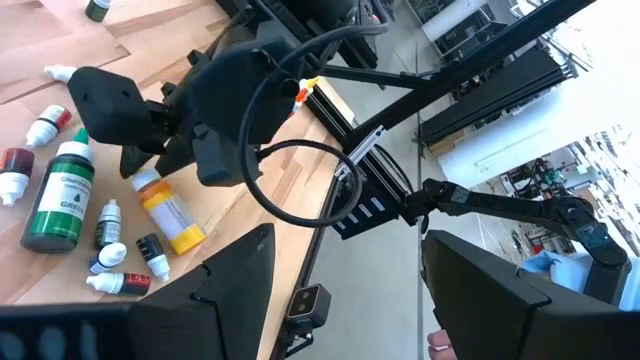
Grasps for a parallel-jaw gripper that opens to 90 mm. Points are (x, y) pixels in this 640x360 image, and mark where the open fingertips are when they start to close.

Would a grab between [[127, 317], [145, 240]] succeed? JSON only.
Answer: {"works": false, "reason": "blocked"}

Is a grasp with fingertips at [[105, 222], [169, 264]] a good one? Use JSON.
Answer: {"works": false, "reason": "misses"}

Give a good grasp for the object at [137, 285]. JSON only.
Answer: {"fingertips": [[101, 316], [118, 235]]}

